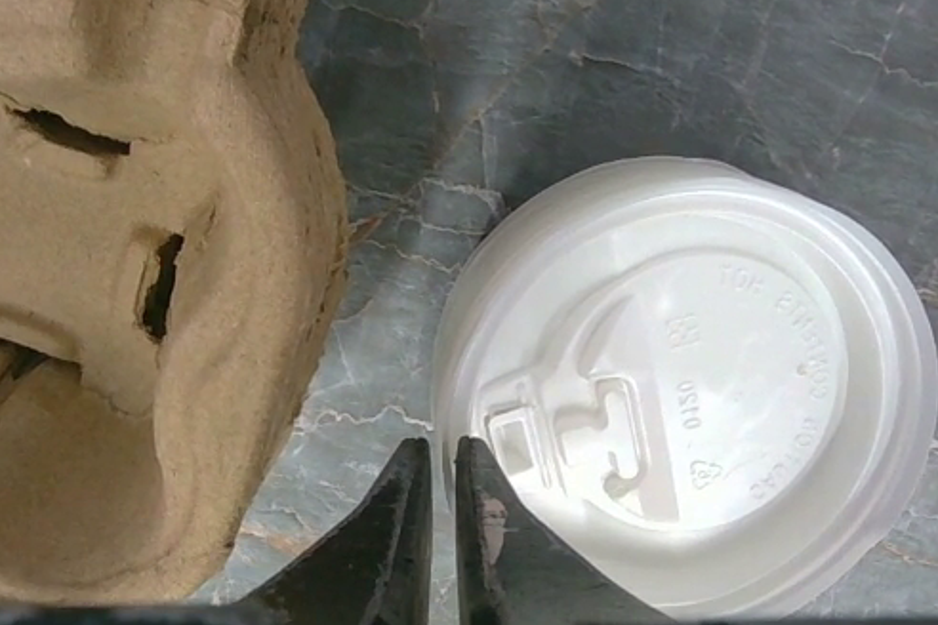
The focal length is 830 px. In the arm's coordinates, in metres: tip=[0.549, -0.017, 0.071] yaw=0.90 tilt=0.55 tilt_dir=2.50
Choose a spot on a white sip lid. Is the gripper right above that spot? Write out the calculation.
White sip lid: at (689, 359)
Spot straight below the gripper: (447, 356)
Gap right in the image ≈ 0.045 m
Gap up in the image ≈ 0.017 m
Image right, in the arm's axes = (cos(yaw), sin(yaw)) = (cos(0.90), sin(0.90)) = (0.622, 0.783)
Image up, in the arm's axes = (-sin(yaw), cos(yaw)) = (-0.783, 0.622)
Move = gap right * image right + gap up * image up = 0.045 * (0.622, 0.783) + 0.017 * (-0.783, 0.622) = (0.015, 0.046) m
New position = tip + move = (0.549, -0.017) + (0.015, 0.046) = (0.564, 0.029) m
Distance to move = sqrt(0.015^2 + 0.046^2) = 0.048 m
Lined up (within 0.02 m)? 0.048 >= 0.02, so no
